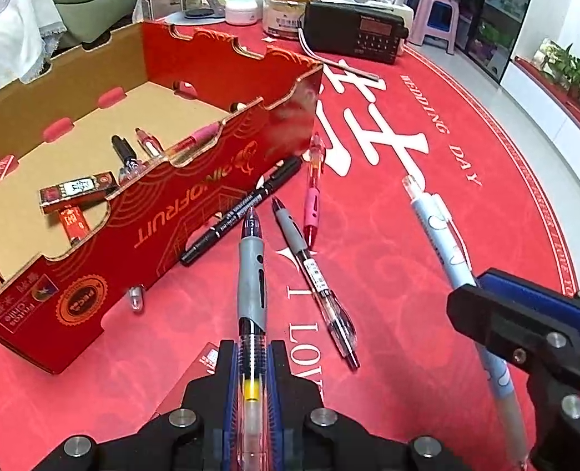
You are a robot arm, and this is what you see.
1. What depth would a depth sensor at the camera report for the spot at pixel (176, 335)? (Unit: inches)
7.6
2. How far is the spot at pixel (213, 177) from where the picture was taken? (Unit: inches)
8.2
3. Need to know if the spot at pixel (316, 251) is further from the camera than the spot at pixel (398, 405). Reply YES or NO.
YES
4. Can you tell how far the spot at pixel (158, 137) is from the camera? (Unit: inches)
12.1
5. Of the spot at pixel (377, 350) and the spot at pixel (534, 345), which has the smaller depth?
spot at pixel (534, 345)
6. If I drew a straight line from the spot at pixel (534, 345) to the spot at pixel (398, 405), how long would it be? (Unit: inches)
5.0
